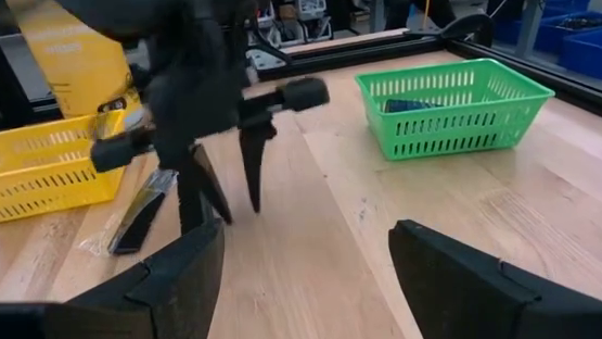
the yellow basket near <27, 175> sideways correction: left 9 in
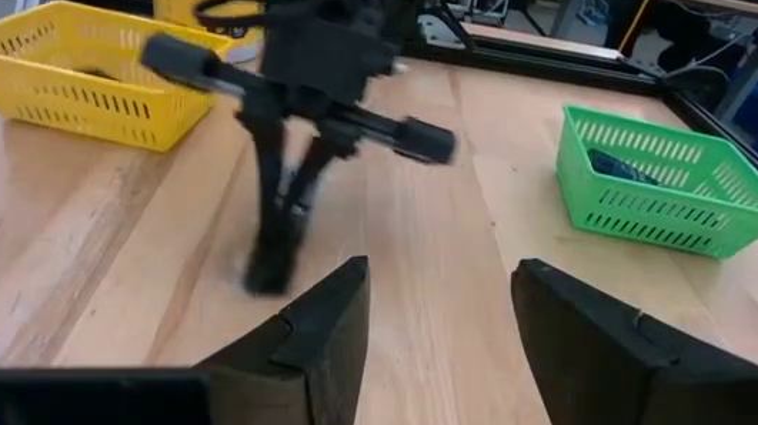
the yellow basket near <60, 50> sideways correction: left 12 in
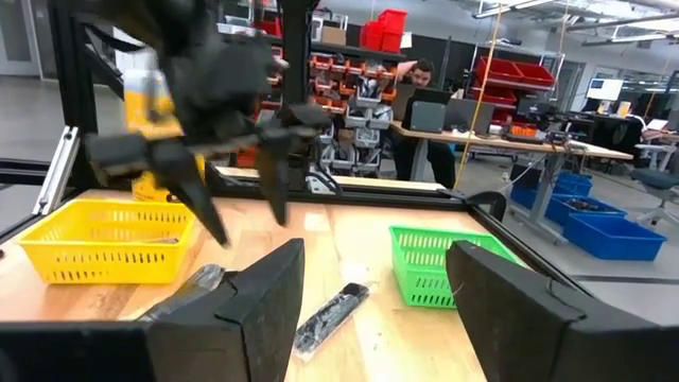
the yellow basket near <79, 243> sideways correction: left 11 in
